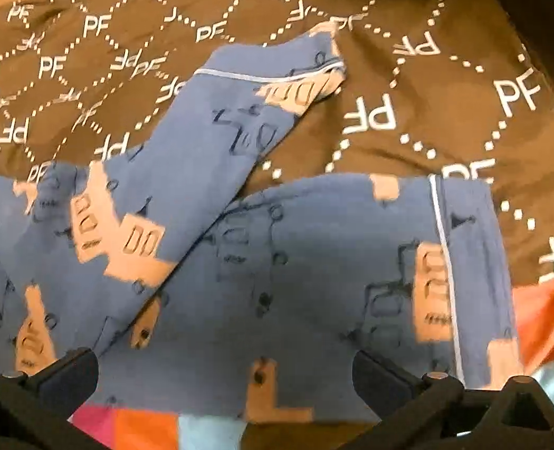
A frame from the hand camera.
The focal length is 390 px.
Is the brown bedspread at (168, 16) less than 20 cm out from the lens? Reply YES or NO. NO
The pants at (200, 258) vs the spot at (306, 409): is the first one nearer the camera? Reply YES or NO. NO
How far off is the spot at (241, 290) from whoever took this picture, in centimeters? around 23 cm
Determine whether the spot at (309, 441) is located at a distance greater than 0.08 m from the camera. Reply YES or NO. YES
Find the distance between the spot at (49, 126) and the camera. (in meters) around 0.35 m
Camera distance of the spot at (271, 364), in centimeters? around 21 cm
